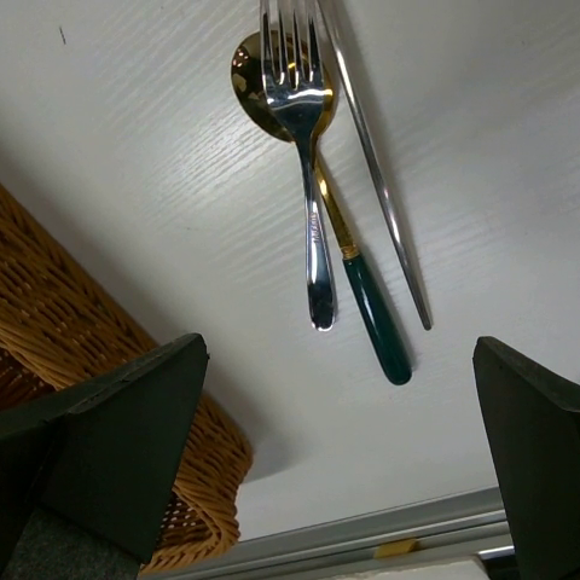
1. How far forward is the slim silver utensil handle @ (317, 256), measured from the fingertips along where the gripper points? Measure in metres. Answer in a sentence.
In the pointing direction, the distance still to close between the jaws and the slim silver utensil handle @ (317, 256) is 0.083 metres.
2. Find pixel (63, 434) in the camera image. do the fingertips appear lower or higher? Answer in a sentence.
The fingertips are higher in the camera image.
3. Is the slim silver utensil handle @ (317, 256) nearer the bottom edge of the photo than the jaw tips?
No.
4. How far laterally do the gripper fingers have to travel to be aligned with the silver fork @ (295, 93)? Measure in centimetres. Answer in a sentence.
Compared with the fingertips, the silver fork @ (295, 93) sits off to the side by 1.9 centimetres left.
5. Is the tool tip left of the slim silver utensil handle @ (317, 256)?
no
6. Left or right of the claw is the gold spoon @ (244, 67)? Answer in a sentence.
The gold spoon @ (244, 67) lies to the gripper's left.
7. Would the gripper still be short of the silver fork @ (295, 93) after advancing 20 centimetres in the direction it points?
no
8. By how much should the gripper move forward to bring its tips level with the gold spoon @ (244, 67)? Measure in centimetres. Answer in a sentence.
Looking down the gripper's axis, the fingertips are behind the gold spoon @ (244, 67) by 10.6 centimetres.
